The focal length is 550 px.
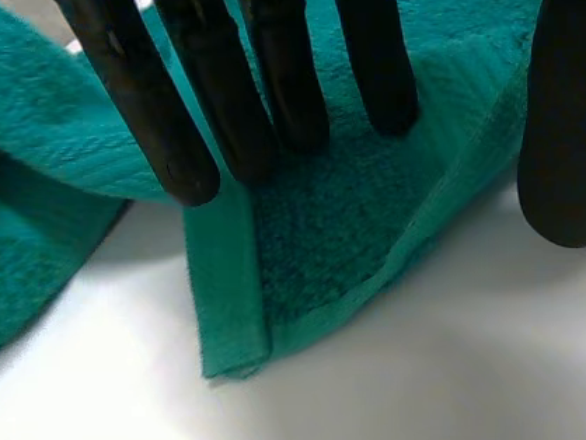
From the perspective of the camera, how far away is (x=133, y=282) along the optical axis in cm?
17.8

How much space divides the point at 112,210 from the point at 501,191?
13.6cm

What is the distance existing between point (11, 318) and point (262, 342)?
10.0cm

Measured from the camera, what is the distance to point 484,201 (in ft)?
0.426

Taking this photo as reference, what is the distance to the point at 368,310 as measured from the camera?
0.419 ft

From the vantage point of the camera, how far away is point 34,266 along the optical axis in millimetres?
195

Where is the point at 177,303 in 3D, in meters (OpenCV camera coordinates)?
(-0.033, 0.024, 0.163)

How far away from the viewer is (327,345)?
12.8 cm

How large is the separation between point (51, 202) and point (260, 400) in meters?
0.117

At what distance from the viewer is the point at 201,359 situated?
0.479 ft

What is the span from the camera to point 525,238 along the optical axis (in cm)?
11.9

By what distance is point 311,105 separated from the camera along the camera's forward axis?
0.467ft

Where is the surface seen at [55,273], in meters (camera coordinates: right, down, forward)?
(-0.080, 0.018, 0.196)

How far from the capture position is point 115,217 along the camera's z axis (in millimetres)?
205

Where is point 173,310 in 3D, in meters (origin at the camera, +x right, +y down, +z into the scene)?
(-0.034, 0.026, 0.163)
